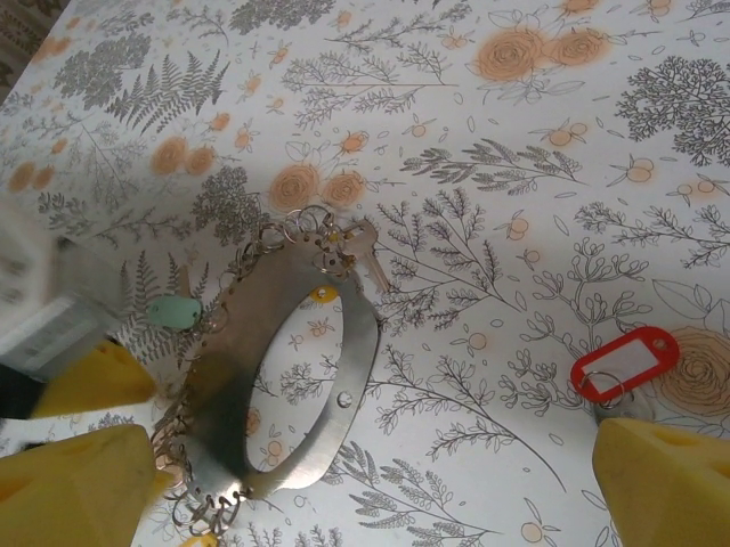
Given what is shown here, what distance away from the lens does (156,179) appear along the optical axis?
0.39 meters

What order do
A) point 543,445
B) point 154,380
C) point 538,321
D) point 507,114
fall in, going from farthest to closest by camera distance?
point 154,380
point 507,114
point 538,321
point 543,445

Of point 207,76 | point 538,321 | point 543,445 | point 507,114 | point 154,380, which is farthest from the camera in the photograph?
point 207,76

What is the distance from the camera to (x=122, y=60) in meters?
0.49

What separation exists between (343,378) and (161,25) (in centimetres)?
45.9

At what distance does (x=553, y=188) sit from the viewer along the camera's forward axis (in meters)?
0.25

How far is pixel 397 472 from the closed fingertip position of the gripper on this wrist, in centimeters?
14.9

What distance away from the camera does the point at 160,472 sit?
275 mm

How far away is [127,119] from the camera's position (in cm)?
44.3

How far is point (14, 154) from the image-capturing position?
1.656ft

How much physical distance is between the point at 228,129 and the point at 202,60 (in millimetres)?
109

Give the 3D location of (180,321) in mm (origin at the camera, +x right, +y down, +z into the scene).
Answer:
(-132, 34, 313)

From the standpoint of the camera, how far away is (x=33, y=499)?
0.210ft

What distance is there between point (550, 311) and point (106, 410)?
30.2 cm

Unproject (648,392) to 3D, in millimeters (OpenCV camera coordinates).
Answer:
(126, 54, 198)

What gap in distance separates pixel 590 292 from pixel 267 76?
311 millimetres

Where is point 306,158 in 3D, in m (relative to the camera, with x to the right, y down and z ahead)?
(-0.046, -0.084, 0.329)

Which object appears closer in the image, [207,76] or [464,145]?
[464,145]

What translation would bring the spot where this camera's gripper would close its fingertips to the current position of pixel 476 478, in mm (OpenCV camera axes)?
(50, 63, 119)

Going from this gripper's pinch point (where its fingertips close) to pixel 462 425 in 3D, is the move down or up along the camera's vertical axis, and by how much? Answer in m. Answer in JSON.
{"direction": "down", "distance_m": 0.041}

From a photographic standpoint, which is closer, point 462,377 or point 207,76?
point 462,377

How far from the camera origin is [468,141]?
282 mm

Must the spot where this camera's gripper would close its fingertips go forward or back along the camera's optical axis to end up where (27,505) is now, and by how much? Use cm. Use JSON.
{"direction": "back", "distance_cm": 3.1}

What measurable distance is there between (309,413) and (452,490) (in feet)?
0.29

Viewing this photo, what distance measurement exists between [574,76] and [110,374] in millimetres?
327

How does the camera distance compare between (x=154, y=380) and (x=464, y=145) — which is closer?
(x=464, y=145)

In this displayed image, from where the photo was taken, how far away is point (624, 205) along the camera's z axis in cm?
23.2
